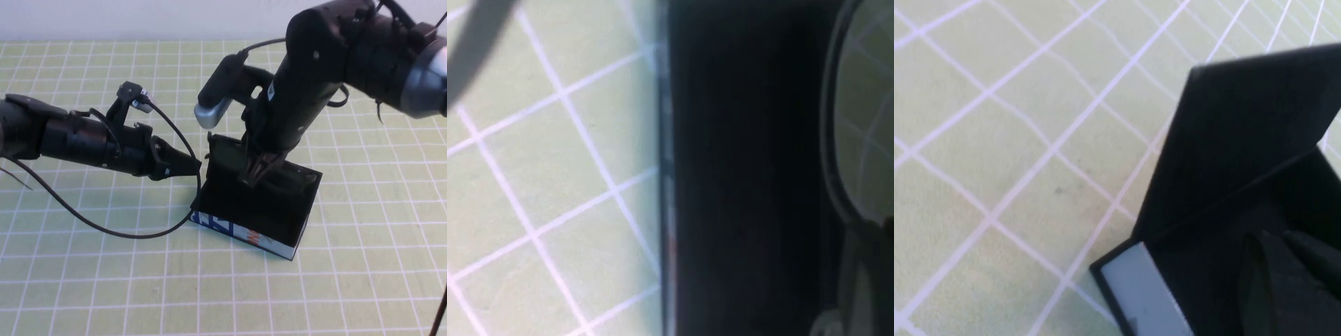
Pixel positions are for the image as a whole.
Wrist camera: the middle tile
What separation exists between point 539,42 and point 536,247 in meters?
0.087

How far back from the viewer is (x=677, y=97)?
0.740ft

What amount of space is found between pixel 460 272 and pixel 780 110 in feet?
0.497

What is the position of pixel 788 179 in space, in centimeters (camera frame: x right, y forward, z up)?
(4.9, 23.1, -0.5)

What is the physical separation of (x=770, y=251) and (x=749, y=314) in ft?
0.092

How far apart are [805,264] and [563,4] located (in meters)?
0.148

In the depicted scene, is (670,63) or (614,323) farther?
(614,323)

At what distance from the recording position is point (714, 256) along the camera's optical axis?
233 millimetres

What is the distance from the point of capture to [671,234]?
0.234 metres

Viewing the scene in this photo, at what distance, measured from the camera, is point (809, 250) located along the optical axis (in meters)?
0.234

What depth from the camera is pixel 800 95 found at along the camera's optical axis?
22.7 centimetres

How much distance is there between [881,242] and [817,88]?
132mm

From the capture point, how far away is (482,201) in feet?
0.789

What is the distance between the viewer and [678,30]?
22.3 centimetres

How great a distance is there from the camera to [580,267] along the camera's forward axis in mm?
247

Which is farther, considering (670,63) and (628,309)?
(628,309)

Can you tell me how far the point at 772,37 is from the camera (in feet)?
0.735

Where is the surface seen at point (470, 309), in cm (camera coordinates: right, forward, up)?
(-8.6, 24.5, -6.0)

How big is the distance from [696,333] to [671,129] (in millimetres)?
86

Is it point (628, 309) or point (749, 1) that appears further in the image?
point (628, 309)

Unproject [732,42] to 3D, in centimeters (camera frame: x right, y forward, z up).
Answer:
(2.5, 22.3, 5.0)
